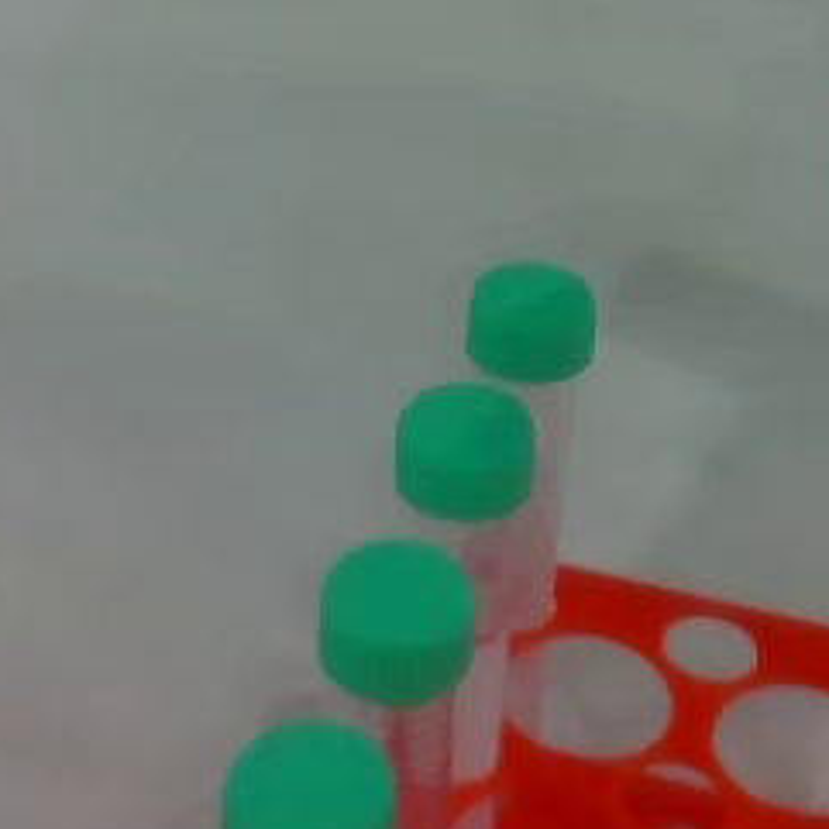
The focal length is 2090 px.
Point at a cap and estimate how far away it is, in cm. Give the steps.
Pixel: (311, 796)
Opposite edges: (225, 816), (393, 816)
Span in pixels = 393 − 225 = 168 px
Physical span ≈ 2.0 cm
Depth = focal length × physical span / span in pixels = 2090 × 2.0 / 168 = 24.9 cm
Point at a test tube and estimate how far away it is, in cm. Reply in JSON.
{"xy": [400, 600], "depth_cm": 27.7}
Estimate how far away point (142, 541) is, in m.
0.46
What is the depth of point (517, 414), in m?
0.31
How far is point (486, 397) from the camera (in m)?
0.31
